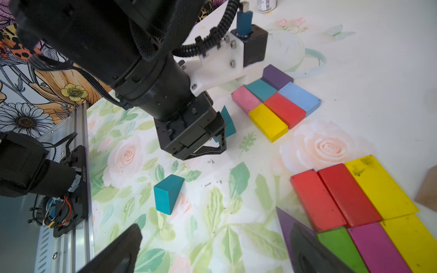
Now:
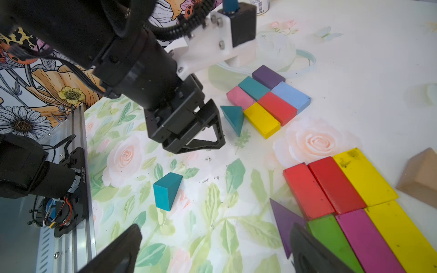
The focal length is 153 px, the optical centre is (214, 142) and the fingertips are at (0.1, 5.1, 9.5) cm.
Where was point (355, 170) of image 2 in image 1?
[370, 179]
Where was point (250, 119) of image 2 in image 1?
[255, 121]
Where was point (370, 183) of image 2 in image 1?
[386, 194]
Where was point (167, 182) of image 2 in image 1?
[168, 185]
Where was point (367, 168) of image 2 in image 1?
[383, 177]
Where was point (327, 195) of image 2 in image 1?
[339, 205]
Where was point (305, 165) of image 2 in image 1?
[314, 171]
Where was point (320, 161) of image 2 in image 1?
[331, 168]
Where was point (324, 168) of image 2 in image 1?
[335, 176]
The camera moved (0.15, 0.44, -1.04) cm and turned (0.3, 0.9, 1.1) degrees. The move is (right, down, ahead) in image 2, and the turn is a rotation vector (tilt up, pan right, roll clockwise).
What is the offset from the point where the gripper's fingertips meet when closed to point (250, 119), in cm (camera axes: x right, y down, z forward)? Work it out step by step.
Match in image 1: (255, 121)
Lens distortion: small
Corrected for the turn = (255, 121) rotated by (-0.3, -0.9, -1.1) degrees = (252, 121)
Parallax in x = 252 - 250 = 2 px, too small to triangulate
Depth by eye ≈ 25.6 cm
Right of the camera ≈ 6.0 cm
Down from the camera ≈ -3.6 cm
From the fingertips = (right, down, depth) - fingertips = (6.0, -3.6, 25.6) - (0.1, 5.1, 9.5) = (5.9, -8.7, 16.1) cm
Would closing now pinch that exact spot? no
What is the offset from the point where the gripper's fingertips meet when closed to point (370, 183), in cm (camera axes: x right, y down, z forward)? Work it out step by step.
Match in image 1: (386, 194)
Lens distortion: small
Corrected for the turn = (386, 194) rotated by (-0.3, -0.9, -1.1) degrees = (382, 191)
Parallax in x = 382 - 370 = 12 px
Pixels from centre = 382 - 214 = 168 px
Depth = (focal length * move right - pixels from centre * move ahead) / parallax = (153 * 0.15 - 168 * (-1.04)) / 12 = (22.95 - (-174.72)) / 12 = 197.67 / 12 = 16.5 cm
Right of the camera ≈ 16.8 cm
Down from the camera ≈ 4.1 cm
From the fingertips = (right, down, depth) - fingertips = (16.8, 4.1, 16.5) - (0.1, 5.1, 9.5) = (16.7, -1.0, 7.0) cm
Would closing now pinch that exact spot? no
